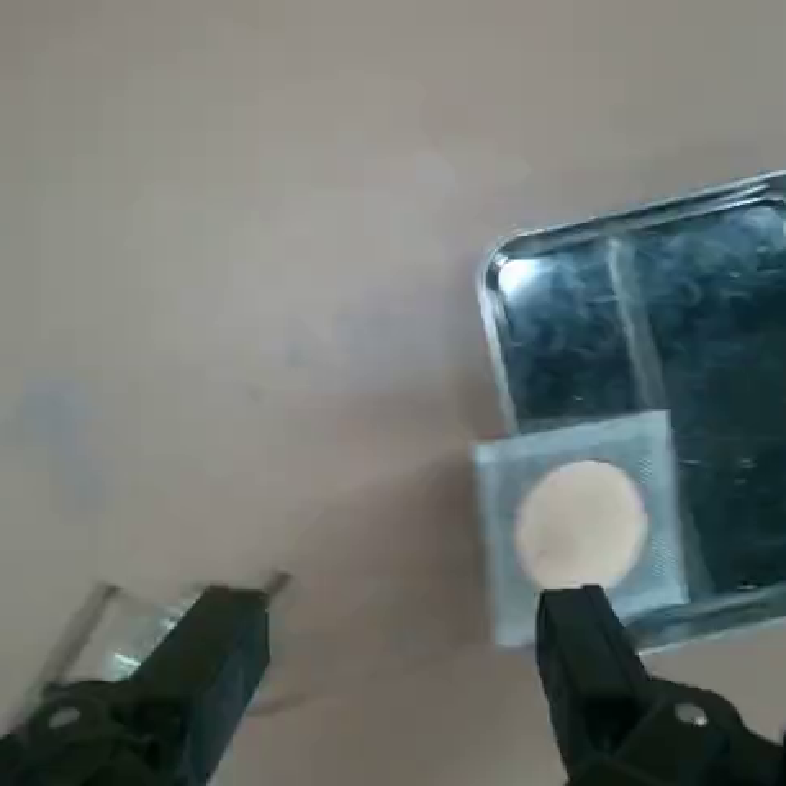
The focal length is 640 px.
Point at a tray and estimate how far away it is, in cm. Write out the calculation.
Location: (659, 212)
Edge pixels: (647, 204), (738, 625)
Size in pixels = sqrt((738 - 647)^2 + (625 - 204)^2) = 431 px
Real size ≈ 26.1 cm
Distance from the camera = focal length * real size / size in pixels = 640 * 26.1 / 431 = 38.8 cm
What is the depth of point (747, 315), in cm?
37.8
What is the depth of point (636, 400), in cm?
38.5
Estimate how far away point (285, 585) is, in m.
0.400
